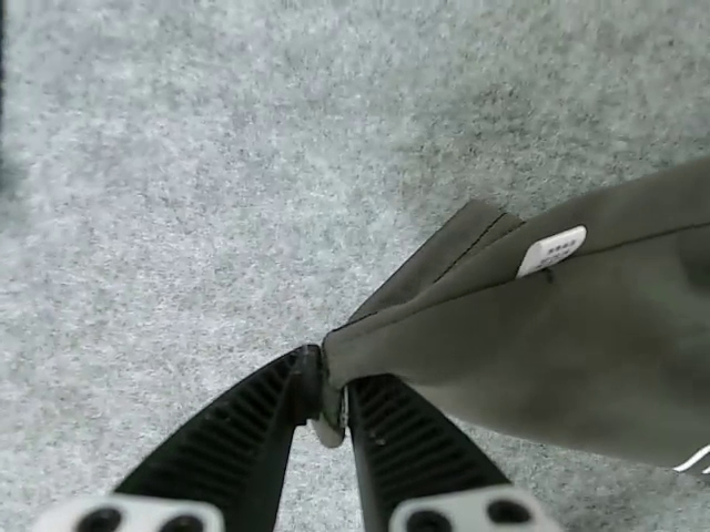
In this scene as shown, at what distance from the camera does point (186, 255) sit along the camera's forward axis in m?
0.191

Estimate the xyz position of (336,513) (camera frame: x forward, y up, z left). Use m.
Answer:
(0.243, -0.121, 0.003)

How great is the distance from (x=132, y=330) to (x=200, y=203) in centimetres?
6.4

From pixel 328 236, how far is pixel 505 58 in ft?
0.275

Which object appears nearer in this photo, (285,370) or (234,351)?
(285,370)

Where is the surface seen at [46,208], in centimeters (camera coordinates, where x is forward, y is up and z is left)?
(18.4, 1.9, 10.8)

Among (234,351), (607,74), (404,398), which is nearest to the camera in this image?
(404,398)

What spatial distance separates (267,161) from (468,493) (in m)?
0.130

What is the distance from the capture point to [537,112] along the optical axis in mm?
169

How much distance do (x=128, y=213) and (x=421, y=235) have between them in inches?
4.23

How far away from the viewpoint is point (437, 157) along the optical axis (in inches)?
6.91

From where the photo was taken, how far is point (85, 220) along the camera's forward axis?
0.185 meters

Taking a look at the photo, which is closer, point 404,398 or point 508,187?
point 404,398

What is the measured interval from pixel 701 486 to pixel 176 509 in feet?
0.883

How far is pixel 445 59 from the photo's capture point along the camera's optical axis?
0.162 m

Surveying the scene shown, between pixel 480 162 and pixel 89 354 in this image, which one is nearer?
pixel 480 162

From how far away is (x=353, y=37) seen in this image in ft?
0.524

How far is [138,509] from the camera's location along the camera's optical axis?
0.073 meters

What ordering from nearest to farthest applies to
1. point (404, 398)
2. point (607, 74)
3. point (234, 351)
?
point (404, 398)
point (607, 74)
point (234, 351)

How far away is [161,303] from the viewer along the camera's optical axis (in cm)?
20.0

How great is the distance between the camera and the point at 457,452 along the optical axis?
0.290 ft

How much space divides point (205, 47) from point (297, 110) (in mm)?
34

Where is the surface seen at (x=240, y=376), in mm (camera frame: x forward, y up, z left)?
(214, -49, 44)
